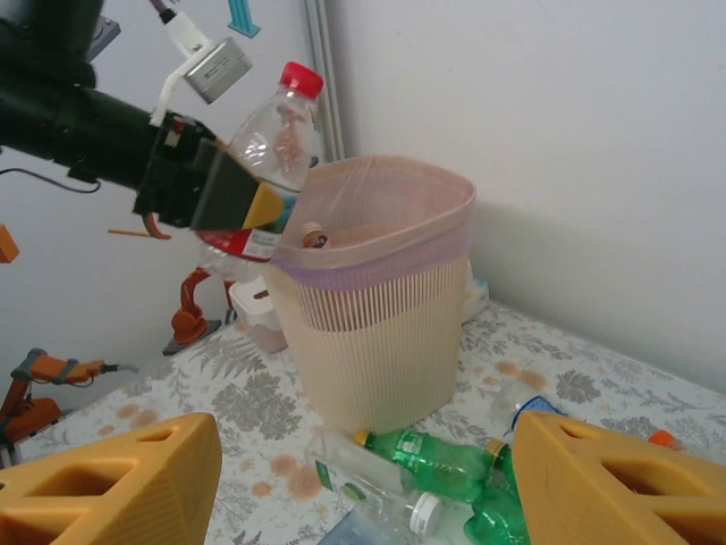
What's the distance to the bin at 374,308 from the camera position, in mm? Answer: 458 mm.
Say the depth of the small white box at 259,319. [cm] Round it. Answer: 72 cm.
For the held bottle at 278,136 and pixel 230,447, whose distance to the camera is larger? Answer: Pixel 230,447.
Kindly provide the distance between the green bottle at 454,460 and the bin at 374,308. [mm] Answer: 195 mm.
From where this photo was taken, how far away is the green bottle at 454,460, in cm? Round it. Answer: 49 cm.
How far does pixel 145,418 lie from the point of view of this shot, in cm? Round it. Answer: 66 cm.
